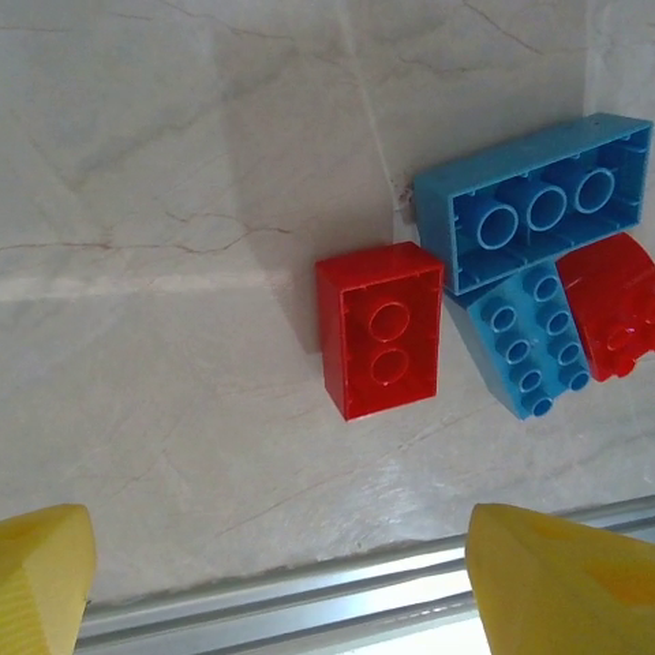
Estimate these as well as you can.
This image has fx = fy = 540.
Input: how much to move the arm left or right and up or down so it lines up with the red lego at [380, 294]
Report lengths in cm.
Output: right: 2.9 centimetres, up: 1.4 centimetres
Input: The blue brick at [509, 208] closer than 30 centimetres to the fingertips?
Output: yes
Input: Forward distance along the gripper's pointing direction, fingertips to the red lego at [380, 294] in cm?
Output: ~7.3 centimetres
